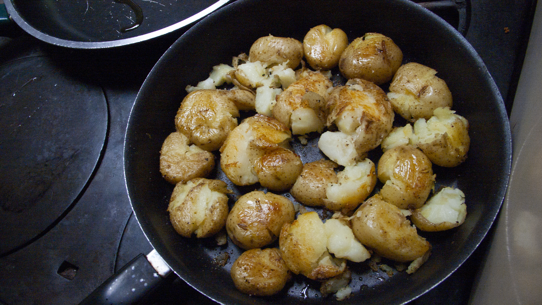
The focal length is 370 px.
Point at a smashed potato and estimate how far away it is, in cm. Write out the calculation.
Location: (258, 218)
Edges: (228, 235), (291, 201)
Size in pixels = √((291 - 228)² + (235 - 201)²) = 72 px
Physical size ≈ 5.2 cm
Depth = focal length × physical size / size in pixels = 370 × 5.2 / 72 = 26.7 cm
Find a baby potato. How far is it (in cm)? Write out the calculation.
Location: (387, 231)
Edges: (357, 209), (422, 255)
Size in pixels = √((422 - 357)² + (255 - 209)²) = 80 px
Physical size ≈ 5.4 cm
Depth = focal length × physical size / size in pixels = 370 × 5.4 / 80 = 25.0 cm
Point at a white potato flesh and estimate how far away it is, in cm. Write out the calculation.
Location: (344, 242)
Edges: (325, 223), (362, 261)
Size in pixels = √((362 - 325)² + (261 - 223)²) = 53 px
Physical size ≈ 3.7 cm
Depth = focal length × physical size / size in pixels = 370 × 3.7 / 53 = 25.8 cm
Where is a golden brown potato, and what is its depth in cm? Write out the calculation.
Location: (356, 121)
Edges: (337, 162), (373, 84)
Size in pixels = √((373 - 337)² + (162 - 84)²) = 86 px
Physical size ≈ 6.4 cm
Depth = focal length × physical size / size in pixels = 370 × 6.4 / 86 = 27.5 cm
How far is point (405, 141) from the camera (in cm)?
28.4
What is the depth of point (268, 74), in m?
0.325
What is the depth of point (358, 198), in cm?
27.3
